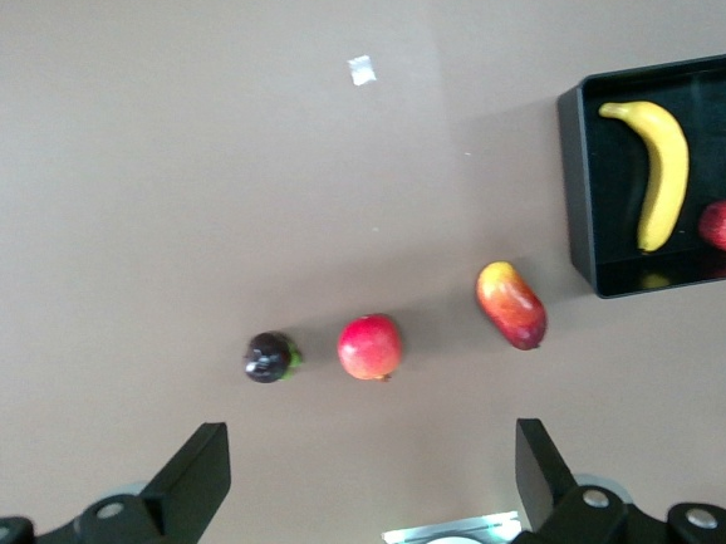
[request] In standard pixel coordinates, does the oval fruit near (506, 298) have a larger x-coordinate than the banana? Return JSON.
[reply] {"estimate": "no"}
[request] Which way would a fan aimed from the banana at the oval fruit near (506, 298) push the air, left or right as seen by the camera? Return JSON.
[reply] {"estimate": "left"}
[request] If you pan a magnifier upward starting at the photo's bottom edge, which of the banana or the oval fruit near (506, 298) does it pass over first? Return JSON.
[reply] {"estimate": "the oval fruit"}
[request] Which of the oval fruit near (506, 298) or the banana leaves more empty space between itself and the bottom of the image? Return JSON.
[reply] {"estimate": "the banana"}
